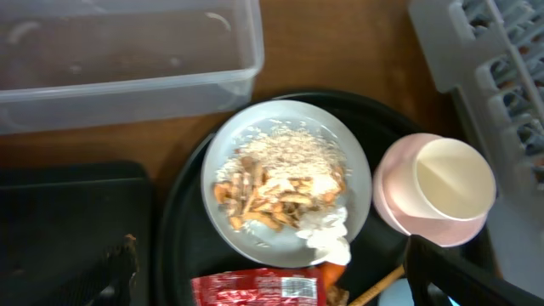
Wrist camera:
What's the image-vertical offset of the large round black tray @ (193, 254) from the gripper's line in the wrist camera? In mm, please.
Moving 150 millimetres down aligns it.

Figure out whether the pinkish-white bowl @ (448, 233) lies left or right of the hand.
Right, judging by the image.

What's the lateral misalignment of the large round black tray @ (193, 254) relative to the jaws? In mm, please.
Looks like 82 millimetres to the left.

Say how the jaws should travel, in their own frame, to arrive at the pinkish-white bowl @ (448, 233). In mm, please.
It's 187 millimetres to the right, 132 millimetres down and 153 millimetres forward.

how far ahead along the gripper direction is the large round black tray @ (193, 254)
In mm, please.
141 millimetres ahead.

